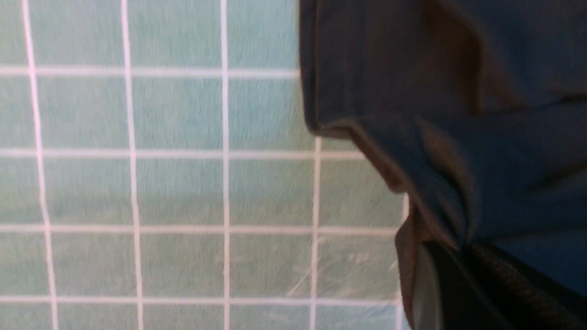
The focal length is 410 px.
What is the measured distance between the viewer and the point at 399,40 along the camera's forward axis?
0.20 meters

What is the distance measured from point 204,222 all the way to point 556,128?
0.18m

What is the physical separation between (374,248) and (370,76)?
3.66 inches

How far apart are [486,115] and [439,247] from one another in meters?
0.12

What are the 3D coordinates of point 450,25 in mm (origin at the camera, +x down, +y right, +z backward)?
(-70, 76, -203)

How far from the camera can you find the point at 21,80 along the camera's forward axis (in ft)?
0.70

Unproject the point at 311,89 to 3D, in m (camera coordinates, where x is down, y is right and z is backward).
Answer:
(-0.041, 0.008, -0.212)

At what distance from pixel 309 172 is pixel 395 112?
0.177ft

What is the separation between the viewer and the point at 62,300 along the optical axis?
23.5 centimetres

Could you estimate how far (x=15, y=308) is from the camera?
0.23m

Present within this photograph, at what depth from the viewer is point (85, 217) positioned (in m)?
0.23

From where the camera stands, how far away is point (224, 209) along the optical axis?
22.5 cm

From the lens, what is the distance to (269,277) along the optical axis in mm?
232

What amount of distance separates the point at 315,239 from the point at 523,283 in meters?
0.15

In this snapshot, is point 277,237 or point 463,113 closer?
point 463,113

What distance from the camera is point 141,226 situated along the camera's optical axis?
0.745ft

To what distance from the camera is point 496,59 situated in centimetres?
19.9

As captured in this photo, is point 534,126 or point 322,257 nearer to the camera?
point 534,126

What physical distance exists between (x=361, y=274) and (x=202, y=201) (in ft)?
0.32

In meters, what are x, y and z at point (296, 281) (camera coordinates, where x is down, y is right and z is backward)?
(0.062, 0.001, -0.233)
